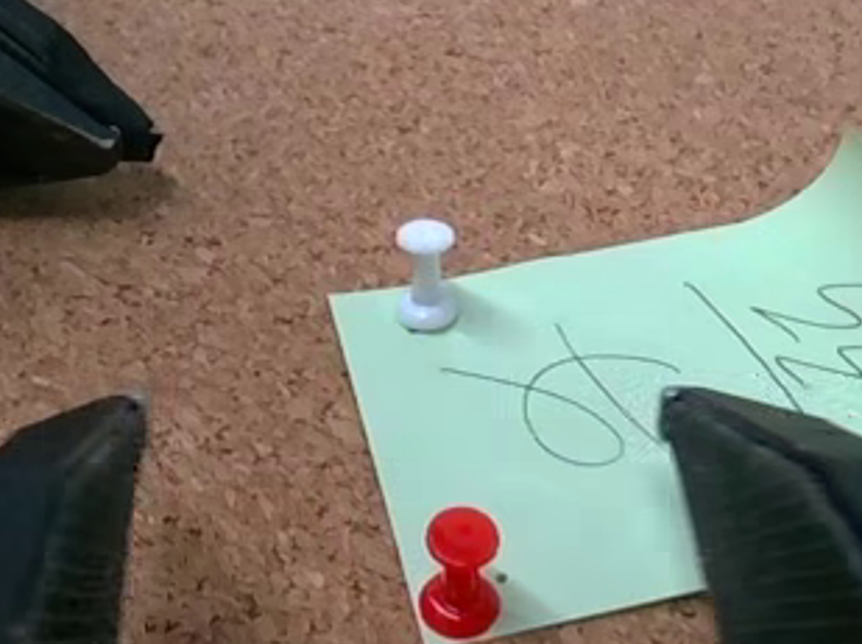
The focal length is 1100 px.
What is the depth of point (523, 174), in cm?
15.6
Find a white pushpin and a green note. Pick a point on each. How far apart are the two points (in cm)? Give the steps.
White pushpin: pixel (428, 308), depth ≈ 13.5 cm
Green note: pixel (855, 308), depth ≈ 13.4 cm
Offset across the image ≈ 5.3 cm
Depth offset = 13.5 - 13.4 = 0.1 cm
Straight-line distance = sqrt(offset across the image^2 + depth offset^2) = sqrt(5.3^2 + 0.1^2) = 5.3 cm
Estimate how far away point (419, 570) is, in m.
0.111
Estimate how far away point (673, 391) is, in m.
0.120
